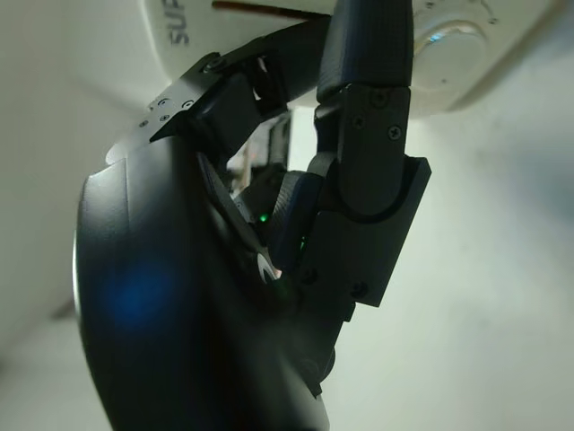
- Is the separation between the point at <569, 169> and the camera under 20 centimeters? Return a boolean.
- true
